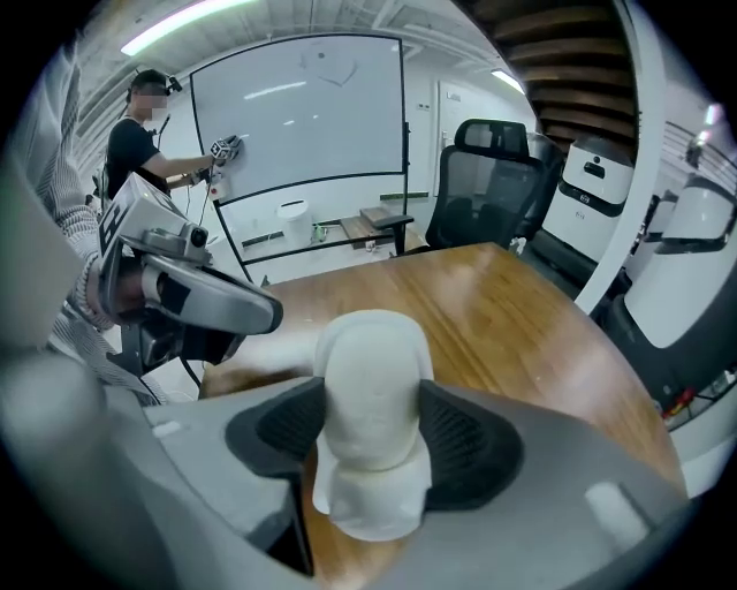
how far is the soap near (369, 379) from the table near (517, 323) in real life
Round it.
9 inches.
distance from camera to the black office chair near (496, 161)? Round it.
21 inches.
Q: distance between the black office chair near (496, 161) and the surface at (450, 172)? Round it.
10 inches.
